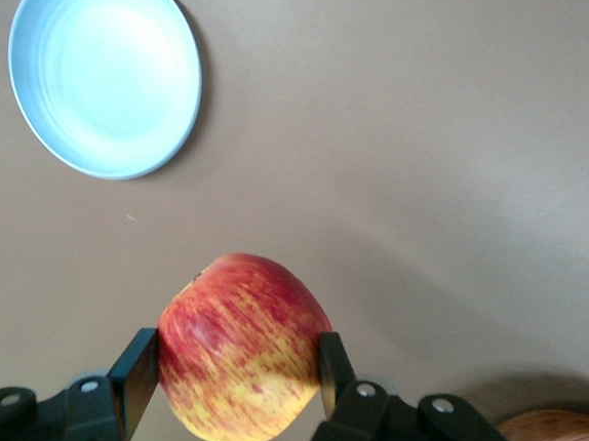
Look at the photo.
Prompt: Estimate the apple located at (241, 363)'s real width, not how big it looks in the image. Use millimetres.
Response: 67

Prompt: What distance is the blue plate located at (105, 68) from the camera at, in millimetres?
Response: 394

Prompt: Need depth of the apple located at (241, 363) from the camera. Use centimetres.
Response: 13.3

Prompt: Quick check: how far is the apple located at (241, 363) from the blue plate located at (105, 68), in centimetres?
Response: 35.9

